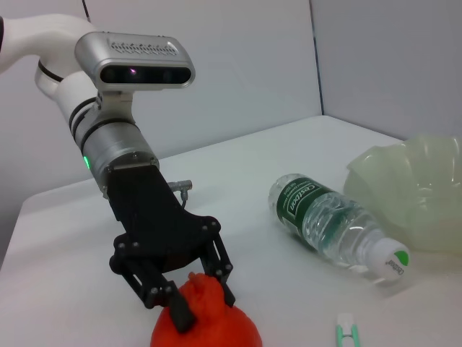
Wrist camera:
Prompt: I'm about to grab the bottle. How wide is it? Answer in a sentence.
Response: Edge to edge, the bottle spans 5.9 cm.

